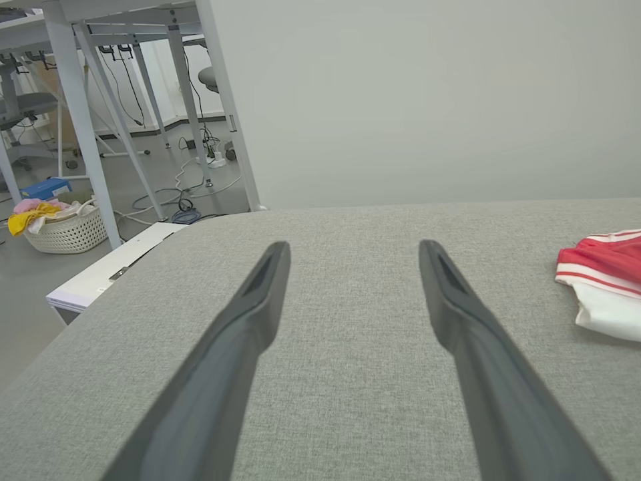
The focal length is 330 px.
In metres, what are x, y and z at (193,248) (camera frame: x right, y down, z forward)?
(-0.166, 0.010, 0.439)

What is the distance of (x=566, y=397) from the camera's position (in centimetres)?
19.5

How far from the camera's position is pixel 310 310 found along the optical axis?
11.55 inches

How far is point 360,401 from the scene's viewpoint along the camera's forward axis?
0.715ft

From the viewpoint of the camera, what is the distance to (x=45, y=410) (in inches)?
10.18

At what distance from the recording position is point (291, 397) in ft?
0.752

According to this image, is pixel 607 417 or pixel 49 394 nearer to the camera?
pixel 607 417

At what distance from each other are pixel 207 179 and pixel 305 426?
168.9 centimetres

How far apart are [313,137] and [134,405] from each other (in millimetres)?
556

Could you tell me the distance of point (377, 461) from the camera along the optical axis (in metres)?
0.189

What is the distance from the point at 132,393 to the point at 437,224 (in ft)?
1.124

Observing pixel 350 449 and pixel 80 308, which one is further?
pixel 80 308

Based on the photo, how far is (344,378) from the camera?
233 millimetres

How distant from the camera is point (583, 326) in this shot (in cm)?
21.6

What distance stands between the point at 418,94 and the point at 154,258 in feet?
1.689

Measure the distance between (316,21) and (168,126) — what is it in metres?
2.882

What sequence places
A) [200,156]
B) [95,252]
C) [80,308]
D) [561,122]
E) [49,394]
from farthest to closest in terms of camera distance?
[200,156], [95,252], [80,308], [561,122], [49,394]

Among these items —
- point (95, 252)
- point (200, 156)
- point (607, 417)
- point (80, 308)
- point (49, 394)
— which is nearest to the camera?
point (607, 417)

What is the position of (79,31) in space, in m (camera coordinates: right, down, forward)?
(-0.794, -0.691, 1.057)

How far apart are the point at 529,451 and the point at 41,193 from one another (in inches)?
70.07

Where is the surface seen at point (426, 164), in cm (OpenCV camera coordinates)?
(21.7, -15.6, 65.0)

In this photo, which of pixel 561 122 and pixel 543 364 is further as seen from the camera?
pixel 561 122

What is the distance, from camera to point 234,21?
1.905 ft
